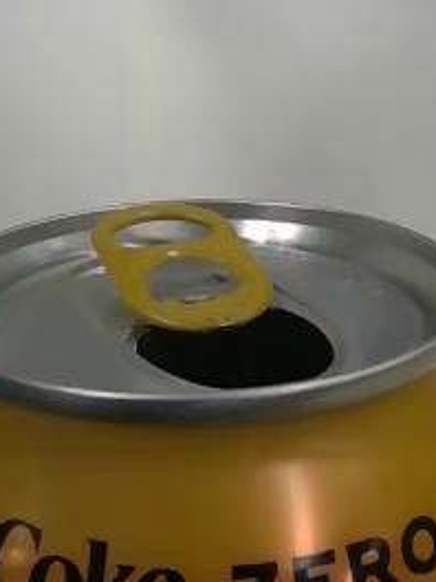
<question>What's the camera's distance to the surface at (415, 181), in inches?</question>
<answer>13 in.</answer>
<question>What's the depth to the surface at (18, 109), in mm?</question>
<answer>420 mm.</answer>
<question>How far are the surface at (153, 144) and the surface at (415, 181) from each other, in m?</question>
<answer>0.12 m.</answer>
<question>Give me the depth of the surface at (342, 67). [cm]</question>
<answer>40 cm.</answer>
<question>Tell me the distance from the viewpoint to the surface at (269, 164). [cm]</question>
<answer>36 cm.</answer>
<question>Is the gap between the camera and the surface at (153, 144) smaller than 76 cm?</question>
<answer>Yes.</answer>
